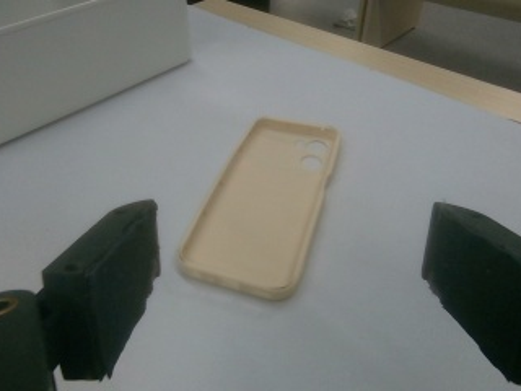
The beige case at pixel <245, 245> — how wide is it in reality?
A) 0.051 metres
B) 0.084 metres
B
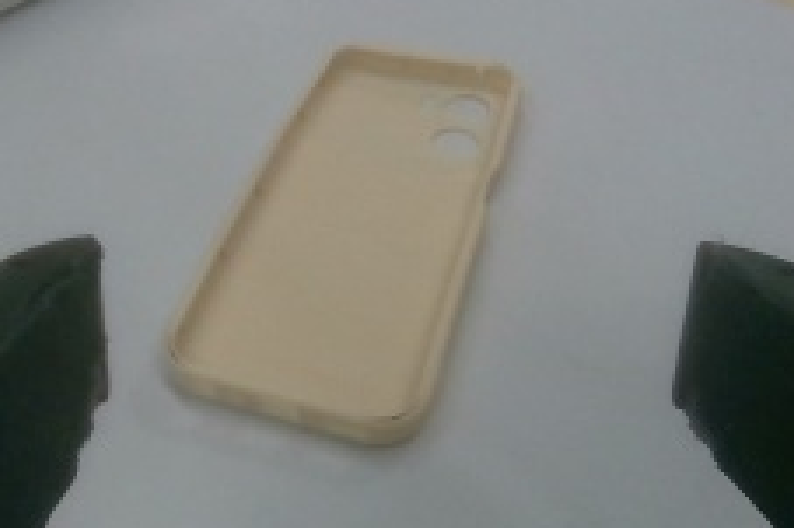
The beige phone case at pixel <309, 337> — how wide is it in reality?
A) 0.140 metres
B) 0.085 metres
B
